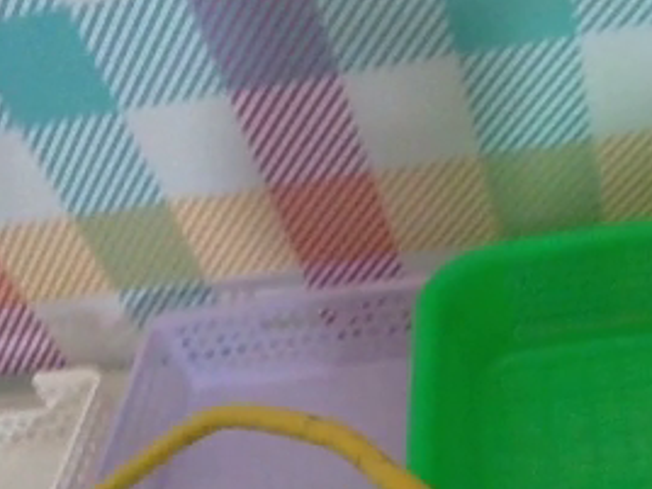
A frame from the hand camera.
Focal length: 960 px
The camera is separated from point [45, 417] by 84.7 centimetres.
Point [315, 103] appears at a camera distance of 73.3 centimetres.
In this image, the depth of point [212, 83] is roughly 73.6 centimetres.
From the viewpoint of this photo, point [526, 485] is 68.0 centimetres away.
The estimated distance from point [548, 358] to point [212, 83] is 33.9 centimetres.
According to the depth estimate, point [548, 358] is 76.3 centimetres from the camera.
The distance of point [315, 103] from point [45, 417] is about 35.9 centimetres.
